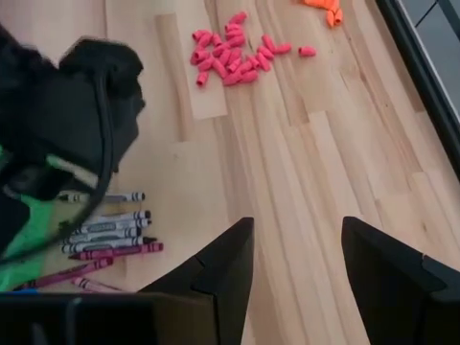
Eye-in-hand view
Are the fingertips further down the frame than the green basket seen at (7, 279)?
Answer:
no
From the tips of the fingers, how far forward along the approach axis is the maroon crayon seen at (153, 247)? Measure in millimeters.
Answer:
174mm
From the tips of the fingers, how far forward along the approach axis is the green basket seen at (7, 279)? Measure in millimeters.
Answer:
109mm
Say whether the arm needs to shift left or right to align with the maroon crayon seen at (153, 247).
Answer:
left
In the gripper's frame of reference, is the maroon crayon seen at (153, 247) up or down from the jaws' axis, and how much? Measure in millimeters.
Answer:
126mm down
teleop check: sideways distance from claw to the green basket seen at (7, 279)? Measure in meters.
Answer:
0.226m to the left
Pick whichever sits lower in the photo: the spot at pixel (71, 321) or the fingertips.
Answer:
the spot at pixel (71, 321)
